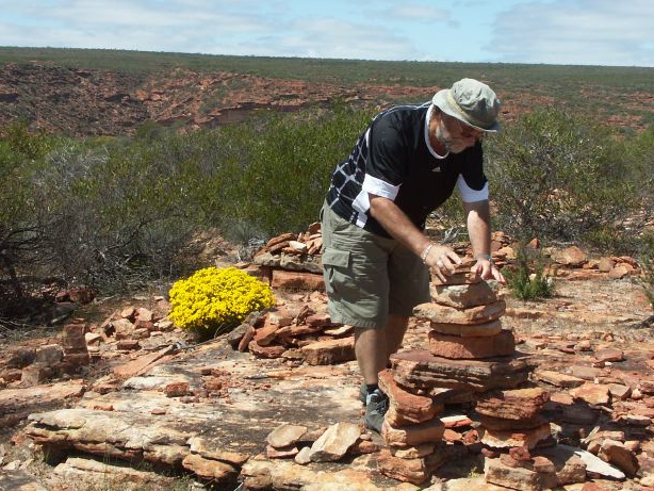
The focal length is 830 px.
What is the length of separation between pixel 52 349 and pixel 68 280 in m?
3.51

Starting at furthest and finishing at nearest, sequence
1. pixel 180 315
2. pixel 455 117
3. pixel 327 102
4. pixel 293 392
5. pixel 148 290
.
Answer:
1. pixel 327 102
2. pixel 148 290
3. pixel 180 315
4. pixel 293 392
5. pixel 455 117

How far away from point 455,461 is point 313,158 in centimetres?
783

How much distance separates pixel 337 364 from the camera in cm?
605

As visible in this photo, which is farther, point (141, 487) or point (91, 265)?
point (91, 265)

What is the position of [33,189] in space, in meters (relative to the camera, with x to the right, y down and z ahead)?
(-3.91, -0.75, 11.05)

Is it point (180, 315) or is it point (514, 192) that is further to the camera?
point (514, 192)

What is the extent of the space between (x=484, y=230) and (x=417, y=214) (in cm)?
35

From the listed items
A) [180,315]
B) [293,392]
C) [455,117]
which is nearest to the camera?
[455,117]

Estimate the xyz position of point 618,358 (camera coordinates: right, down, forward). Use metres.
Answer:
(1.99, 0.77, 5.67)

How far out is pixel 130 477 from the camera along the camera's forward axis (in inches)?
172

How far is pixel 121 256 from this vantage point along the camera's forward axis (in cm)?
1093

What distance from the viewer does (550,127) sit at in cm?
1195

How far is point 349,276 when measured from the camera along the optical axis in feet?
14.2

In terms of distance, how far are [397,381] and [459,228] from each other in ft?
23.7

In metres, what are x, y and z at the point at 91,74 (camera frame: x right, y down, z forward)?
(-15.36, -11.17, 53.88)

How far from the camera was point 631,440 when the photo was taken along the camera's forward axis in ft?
14.0

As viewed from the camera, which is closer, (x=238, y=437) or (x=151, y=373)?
(x=238, y=437)

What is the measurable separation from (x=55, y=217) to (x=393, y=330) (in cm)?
696

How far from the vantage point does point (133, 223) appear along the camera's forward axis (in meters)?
11.3

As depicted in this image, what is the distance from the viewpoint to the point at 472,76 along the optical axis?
5909cm

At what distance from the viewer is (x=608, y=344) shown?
6227 millimetres

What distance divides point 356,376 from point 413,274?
130cm
